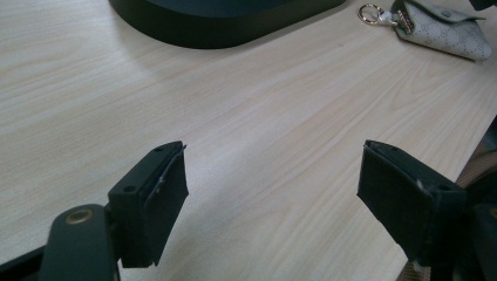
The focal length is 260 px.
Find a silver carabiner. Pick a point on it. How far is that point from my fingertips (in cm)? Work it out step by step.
Where the fingertips would meet: pixel (270, 157), depth ≈ 11.4 cm
Silver carabiner: pixel (383, 20), depth ≈ 28.4 cm
Ahead = object depth − fingertip depth = 28.4 − 11.4 = 17.0 cm
Right of the fingertips ≈ 14.2 cm
Down from the fingertips ≈ -14.3 cm
Straight-line distance = √(ahead² + right² + down²) = √(17.0² + 14.2² + (-14.3)²) = 26.4 cm
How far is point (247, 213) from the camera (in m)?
0.15
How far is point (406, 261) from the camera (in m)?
0.15
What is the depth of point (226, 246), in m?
0.14
